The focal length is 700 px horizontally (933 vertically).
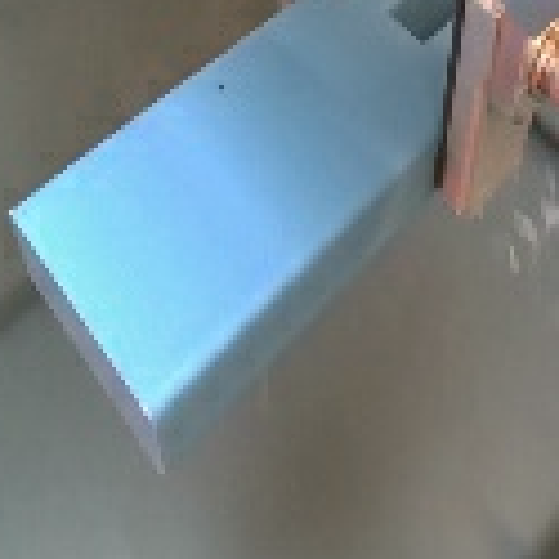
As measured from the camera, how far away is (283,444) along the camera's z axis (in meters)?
0.293

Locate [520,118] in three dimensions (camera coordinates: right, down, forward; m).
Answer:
(0.044, -0.022, 0.124)

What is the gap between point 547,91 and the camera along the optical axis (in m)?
0.110

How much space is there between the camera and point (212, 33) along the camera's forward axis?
1.110ft

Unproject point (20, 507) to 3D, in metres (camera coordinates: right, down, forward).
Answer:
(-0.099, 0.066, 0.284)

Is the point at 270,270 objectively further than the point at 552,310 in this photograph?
No

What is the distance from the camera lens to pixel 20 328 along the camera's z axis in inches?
12.35

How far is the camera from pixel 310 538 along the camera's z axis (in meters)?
0.278

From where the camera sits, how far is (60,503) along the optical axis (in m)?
0.285

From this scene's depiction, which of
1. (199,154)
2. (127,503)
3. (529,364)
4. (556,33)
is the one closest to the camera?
(556,33)

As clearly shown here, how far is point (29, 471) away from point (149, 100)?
0.131m

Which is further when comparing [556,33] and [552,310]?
[552,310]

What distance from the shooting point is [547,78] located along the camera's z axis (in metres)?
0.108

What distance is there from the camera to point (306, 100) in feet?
0.449

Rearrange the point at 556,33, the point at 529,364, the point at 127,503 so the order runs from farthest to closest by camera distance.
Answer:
the point at 529,364
the point at 127,503
the point at 556,33

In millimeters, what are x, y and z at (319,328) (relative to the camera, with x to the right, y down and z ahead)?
(19, 16, 313)

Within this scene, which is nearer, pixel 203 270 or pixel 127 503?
pixel 203 270

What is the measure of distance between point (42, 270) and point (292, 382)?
190 millimetres

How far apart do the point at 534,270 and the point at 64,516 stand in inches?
8.64

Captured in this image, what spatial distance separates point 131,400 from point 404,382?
0.208m

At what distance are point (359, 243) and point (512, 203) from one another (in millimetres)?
234

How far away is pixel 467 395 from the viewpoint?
301 millimetres

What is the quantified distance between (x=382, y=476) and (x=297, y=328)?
174 millimetres
